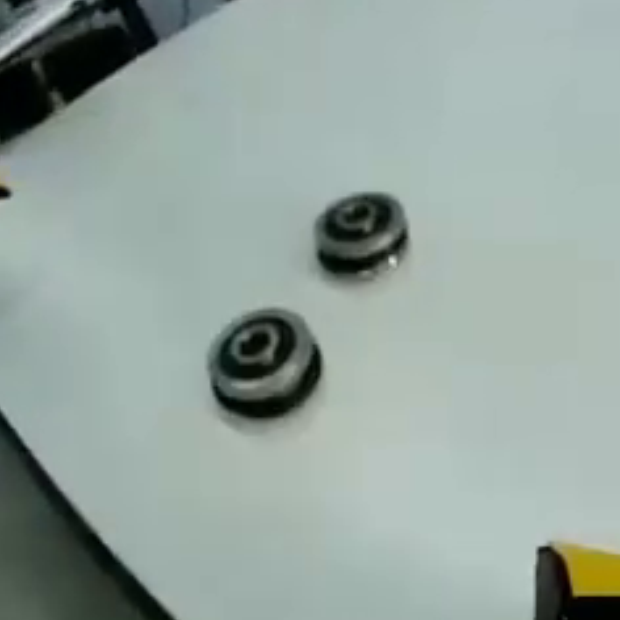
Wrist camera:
Query: What's the actual width across the small metal wheel at (261, 363)? Tell me briefly.
Result: Around 4.0 cm, I'd say.
